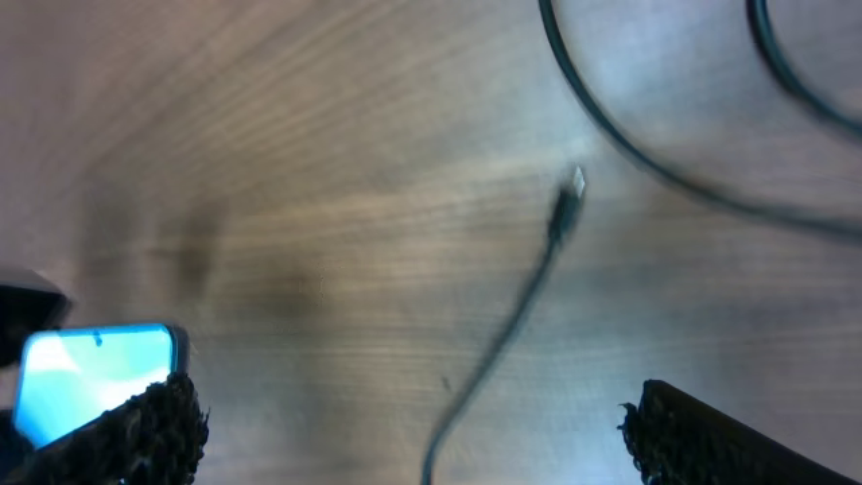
Find the left/right offset of the phone at x=94, y=371 relative to the tips of the gripper. In mm, please.
I'd say 129 mm to the left.
Moving forward 100 mm along where it's aimed, does the hand stay short of the phone at x=94, y=371?
No.
